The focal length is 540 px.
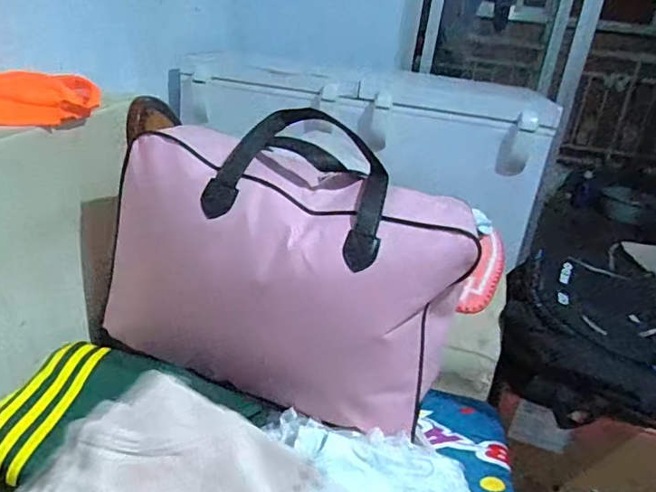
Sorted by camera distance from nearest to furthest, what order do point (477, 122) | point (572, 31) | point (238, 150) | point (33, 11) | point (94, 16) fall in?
point (238, 150) < point (33, 11) < point (94, 16) < point (477, 122) < point (572, 31)

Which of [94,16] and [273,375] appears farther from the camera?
[94,16]

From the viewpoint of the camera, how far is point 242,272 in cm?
67.5

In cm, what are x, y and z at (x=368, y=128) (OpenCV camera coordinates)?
(10.6, -30.9, 142.9)

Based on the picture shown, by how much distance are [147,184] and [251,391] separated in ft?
0.99

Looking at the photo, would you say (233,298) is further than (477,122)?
No

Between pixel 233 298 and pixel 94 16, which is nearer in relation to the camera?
pixel 233 298

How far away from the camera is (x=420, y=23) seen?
2.00m

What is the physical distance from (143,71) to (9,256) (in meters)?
0.80

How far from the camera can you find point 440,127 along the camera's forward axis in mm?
1401

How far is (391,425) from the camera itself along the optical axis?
0.70m

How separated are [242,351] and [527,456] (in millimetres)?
701

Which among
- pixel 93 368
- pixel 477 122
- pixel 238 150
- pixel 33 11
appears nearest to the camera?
pixel 93 368

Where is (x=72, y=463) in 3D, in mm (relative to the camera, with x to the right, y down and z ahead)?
(-150, 128, 309)

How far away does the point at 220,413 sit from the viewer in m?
0.35

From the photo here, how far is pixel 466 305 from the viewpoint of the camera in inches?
39.52

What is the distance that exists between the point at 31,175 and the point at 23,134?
0.176 ft

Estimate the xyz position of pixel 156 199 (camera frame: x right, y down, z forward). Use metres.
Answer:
(-0.226, -0.061, 0.698)

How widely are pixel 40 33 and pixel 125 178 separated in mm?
495

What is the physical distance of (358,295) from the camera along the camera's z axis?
2.165 feet

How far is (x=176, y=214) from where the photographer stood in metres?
0.69

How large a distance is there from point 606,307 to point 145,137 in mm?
986

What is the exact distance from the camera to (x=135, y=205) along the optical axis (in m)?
0.71
